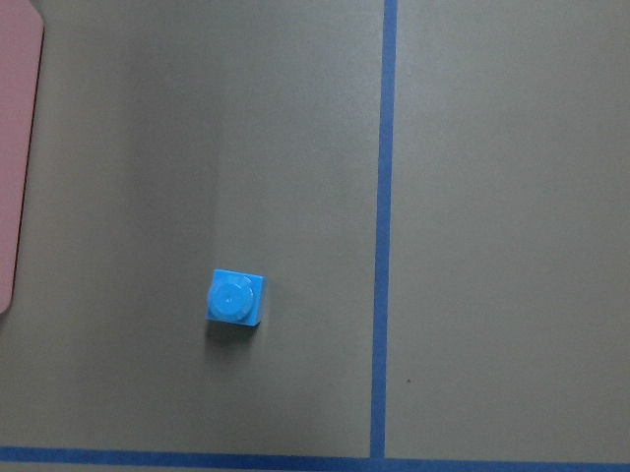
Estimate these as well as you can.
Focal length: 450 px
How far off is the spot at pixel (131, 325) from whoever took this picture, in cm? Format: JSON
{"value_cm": 31.7}
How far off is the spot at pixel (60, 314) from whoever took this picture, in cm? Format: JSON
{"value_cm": 31.7}
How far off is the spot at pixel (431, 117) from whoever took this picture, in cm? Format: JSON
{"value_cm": 33.7}
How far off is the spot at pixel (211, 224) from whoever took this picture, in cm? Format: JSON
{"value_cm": 32.6}
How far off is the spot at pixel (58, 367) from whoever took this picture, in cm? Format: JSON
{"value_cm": 31.3}
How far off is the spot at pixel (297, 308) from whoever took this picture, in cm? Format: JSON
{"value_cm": 32.1}
